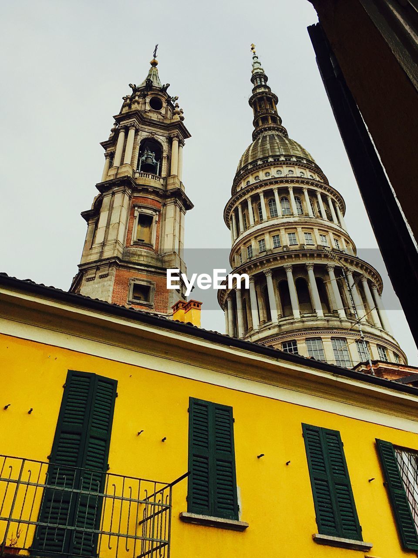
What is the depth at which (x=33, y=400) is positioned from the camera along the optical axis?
9.52 m

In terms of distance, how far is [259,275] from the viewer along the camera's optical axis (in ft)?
162

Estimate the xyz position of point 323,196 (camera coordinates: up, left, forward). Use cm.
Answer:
(931, -1302, 5675)

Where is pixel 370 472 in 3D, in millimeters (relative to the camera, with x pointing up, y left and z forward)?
(-4563, -3822, 11820)

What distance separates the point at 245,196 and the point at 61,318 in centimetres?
4895

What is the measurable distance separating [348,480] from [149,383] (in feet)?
16.7

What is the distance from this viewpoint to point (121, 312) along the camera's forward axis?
11.0 metres

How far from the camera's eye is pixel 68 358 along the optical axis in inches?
409

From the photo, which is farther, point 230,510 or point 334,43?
point 230,510

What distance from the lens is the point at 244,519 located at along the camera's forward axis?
9969mm

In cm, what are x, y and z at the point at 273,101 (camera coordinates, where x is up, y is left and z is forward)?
(2793, -1018, 7875)

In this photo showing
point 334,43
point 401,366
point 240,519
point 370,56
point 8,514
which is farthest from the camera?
point 401,366

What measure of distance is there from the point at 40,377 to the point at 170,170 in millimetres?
28572

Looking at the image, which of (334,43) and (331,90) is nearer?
(334,43)

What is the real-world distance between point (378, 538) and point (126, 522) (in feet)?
18.6

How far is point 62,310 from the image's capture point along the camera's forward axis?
1055cm

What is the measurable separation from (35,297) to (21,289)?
0.32 meters

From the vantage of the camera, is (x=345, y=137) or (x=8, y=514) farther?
(x=8, y=514)

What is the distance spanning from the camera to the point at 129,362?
35.8ft

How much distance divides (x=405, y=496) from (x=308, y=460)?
258cm

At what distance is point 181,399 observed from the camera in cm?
1096

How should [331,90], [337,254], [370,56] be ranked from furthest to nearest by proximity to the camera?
[337,254] → [331,90] → [370,56]

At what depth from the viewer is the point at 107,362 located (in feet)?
35.1
